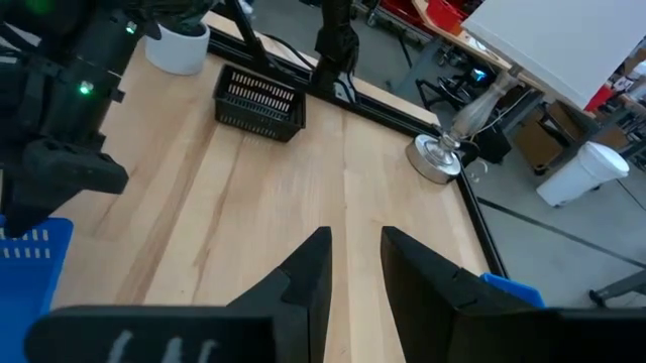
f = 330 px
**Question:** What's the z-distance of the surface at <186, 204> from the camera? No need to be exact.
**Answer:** Its depth is about 42 cm.

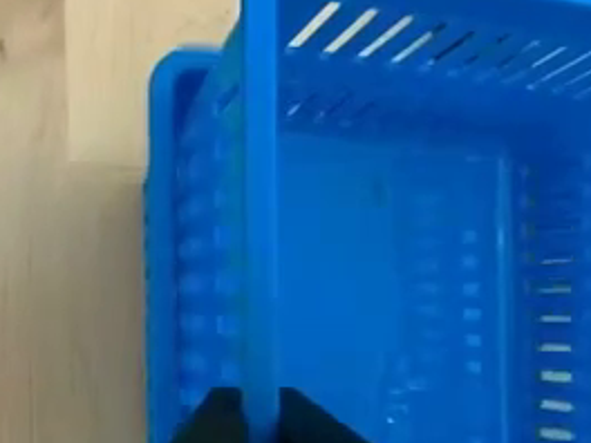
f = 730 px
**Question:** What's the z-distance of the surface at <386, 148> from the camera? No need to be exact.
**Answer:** Its depth is about 17 cm.

